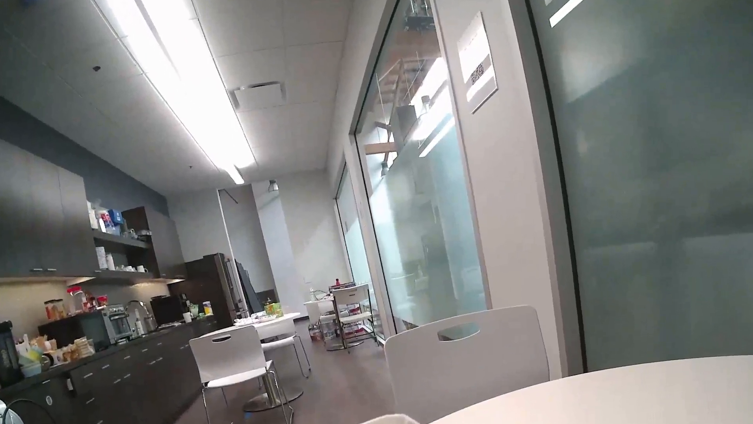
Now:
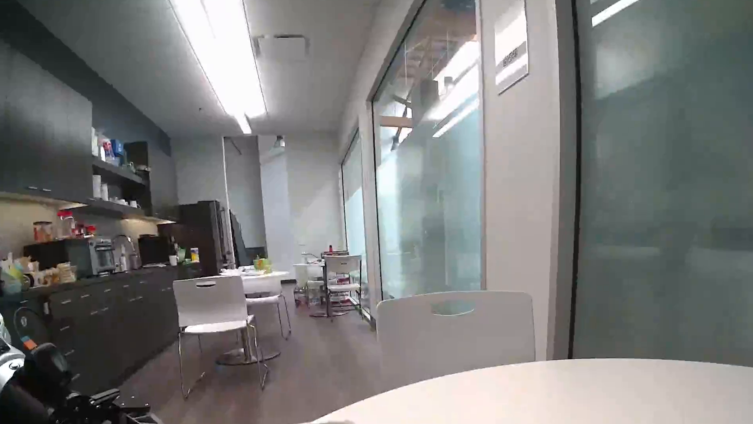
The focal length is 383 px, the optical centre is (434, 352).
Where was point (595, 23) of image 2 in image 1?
[554, 25]
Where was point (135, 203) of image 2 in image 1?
[142, 268]
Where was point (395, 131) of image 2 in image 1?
[382, 157]
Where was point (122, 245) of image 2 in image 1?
[135, 310]
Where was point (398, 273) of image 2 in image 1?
[406, 296]
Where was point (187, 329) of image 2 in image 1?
[210, 384]
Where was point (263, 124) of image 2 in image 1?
[254, 172]
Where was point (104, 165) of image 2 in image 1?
[105, 236]
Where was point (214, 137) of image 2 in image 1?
[209, 191]
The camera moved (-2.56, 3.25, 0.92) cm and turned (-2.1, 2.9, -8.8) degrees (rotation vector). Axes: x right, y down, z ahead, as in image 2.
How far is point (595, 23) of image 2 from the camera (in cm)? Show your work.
In image 1: (554, 25)
Lens distortion: too large to triangulate
Depth by eye ≈ 91.4 cm
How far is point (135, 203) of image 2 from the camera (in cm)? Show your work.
In image 1: (142, 268)
Lens distortion: too large to triangulate
Depth by eye ≈ 412.3 cm
